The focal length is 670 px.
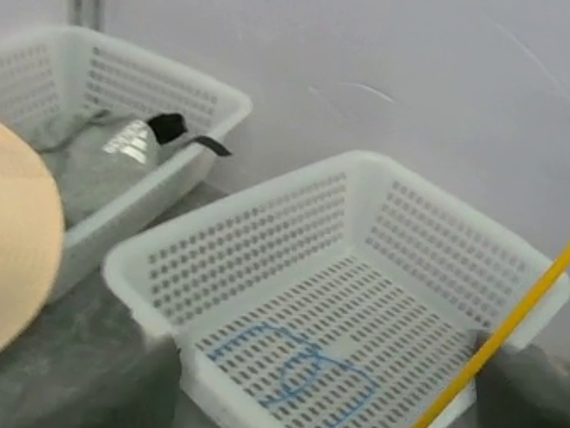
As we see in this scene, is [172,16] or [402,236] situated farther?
[172,16]

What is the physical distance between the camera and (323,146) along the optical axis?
2.453 ft

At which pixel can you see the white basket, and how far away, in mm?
(358, 187), 701 mm

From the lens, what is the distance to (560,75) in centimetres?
59.2

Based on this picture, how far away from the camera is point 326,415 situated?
0.54m

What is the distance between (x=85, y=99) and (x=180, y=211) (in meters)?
0.21

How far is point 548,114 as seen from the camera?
0.61 m

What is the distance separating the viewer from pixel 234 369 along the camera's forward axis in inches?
22.05

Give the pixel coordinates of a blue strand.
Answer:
(292,377)

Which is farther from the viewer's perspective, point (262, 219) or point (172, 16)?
point (172, 16)

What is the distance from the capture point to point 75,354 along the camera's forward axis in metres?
0.55

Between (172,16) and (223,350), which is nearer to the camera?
(223,350)

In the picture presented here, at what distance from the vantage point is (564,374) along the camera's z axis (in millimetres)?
638

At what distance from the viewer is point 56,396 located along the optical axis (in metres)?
0.51

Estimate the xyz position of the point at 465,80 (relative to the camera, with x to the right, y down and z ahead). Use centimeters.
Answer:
(17.4, -12.7, 63.8)

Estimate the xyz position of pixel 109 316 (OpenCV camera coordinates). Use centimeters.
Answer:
(-15.4, 9.1, 59.1)

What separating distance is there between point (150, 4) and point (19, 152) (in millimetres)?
323

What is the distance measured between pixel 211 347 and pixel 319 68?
1.036 ft

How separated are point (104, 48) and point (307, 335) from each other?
42.3 cm
